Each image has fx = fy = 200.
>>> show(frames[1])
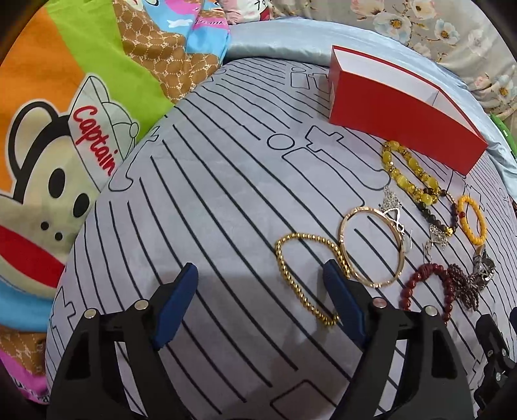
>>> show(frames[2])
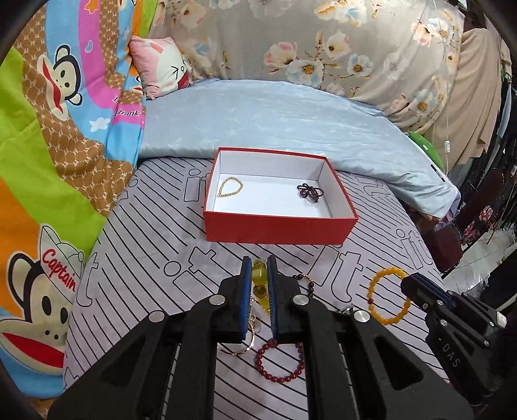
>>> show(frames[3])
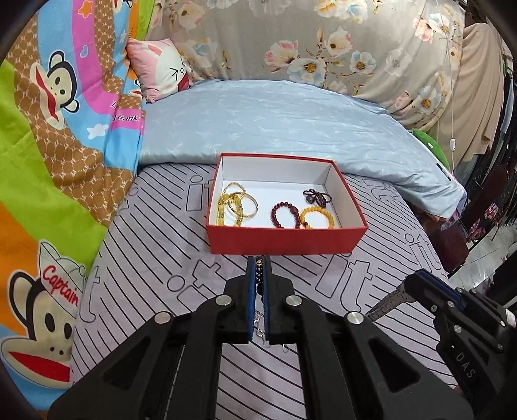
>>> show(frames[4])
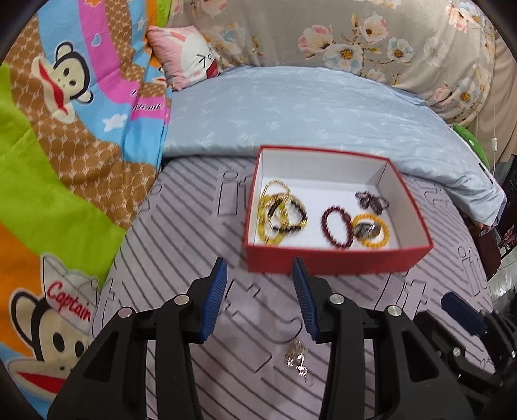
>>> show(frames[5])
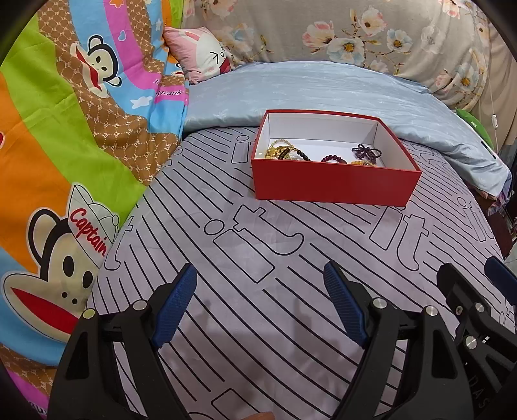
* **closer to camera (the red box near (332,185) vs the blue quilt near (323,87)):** the red box
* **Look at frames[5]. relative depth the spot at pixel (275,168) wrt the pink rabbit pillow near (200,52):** -446 millimeters
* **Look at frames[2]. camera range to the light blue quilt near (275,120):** 599 millimeters
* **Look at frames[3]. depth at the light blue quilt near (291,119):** 605 millimeters
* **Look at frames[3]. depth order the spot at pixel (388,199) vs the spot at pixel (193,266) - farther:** the spot at pixel (388,199)
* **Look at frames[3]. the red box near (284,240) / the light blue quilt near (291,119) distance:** 489 millimeters
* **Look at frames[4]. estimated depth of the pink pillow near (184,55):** 590 millimeters
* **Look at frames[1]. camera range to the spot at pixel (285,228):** 133 millimeters
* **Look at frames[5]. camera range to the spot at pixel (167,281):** 198 millimeters
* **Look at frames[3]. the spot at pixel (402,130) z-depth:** 855 millimeters
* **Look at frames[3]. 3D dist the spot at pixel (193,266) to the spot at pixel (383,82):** 1324 millimeters
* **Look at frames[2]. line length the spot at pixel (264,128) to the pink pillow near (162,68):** 617 millimeters
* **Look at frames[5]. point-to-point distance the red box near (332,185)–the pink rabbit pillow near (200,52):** 898 millimeters
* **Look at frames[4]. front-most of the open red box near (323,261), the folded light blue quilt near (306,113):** the open red box
